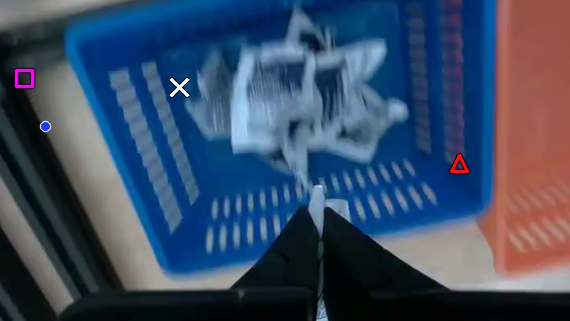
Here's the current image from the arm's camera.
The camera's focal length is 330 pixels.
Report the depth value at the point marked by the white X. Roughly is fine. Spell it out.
Seven inches.
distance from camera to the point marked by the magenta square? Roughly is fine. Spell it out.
Six inches.
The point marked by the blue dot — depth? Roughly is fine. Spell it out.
Seven inches.
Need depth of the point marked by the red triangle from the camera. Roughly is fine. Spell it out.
Six inches.
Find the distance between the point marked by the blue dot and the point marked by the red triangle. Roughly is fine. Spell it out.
Eight inches.
